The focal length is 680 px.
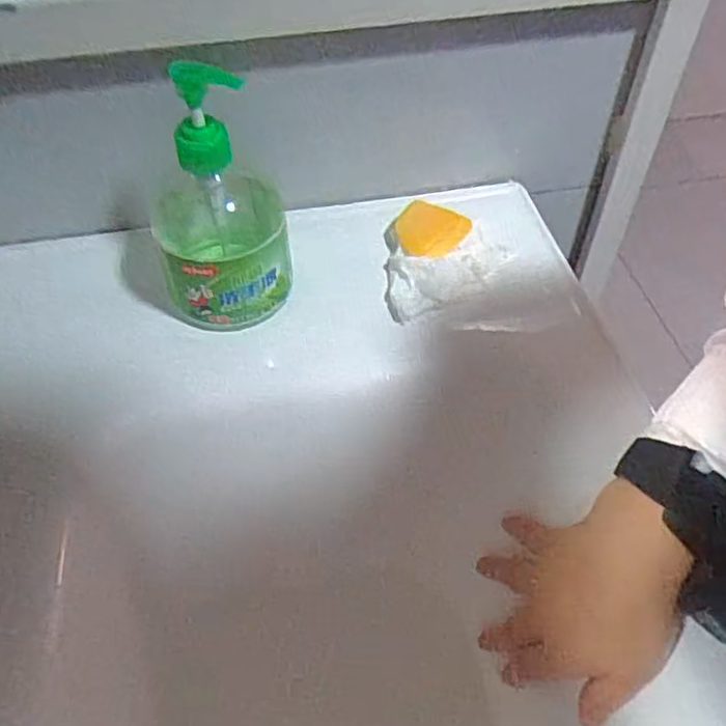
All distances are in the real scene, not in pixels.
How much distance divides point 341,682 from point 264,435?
0.170 m

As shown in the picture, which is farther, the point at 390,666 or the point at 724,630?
the point at 390,666

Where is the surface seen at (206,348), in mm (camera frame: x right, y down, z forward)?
(-105, -9, 459)

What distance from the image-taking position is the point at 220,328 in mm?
461

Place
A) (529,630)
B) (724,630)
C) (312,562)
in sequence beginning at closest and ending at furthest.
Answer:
(724,630), (529,630), (312,562)

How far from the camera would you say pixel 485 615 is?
461mm

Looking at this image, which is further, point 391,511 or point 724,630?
point 391,511

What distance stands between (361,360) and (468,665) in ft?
0.700

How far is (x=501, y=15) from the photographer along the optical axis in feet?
1.428

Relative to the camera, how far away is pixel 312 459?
467 mm

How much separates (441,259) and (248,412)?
0.171m

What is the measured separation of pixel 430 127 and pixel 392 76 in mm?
61

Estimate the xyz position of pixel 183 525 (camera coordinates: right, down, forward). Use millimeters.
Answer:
(-119, 107, 452)

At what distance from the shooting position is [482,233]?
0.507 meters

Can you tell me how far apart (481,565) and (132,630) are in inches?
8.95

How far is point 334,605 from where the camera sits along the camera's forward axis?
0.464 meters

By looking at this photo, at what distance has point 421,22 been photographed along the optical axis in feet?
1.403

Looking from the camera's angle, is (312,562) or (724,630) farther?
(312,562)

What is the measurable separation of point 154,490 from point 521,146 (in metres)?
0.381

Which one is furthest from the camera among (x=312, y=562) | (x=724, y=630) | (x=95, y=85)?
(x=312, y=562)

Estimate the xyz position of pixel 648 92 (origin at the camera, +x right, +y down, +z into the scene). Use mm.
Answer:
(216, -204, 516)

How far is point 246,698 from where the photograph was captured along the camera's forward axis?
0.439 meters

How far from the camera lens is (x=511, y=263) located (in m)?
0.491
